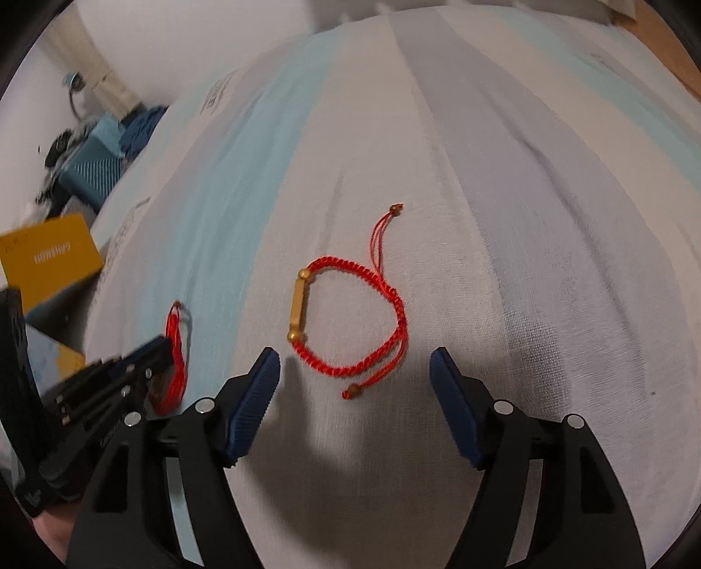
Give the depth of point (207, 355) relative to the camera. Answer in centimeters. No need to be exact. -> About 15 cm from the camera.
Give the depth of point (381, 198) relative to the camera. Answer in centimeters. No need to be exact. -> About 17 cm from the camera.
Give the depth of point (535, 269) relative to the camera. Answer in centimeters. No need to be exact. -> About 12 cm from the camera.
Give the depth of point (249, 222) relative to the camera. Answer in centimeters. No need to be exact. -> About 20 cm from the camera.
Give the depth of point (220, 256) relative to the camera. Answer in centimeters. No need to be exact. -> About 19 cm from the camera.
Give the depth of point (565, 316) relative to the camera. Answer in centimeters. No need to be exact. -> About 10 cm from the camera.
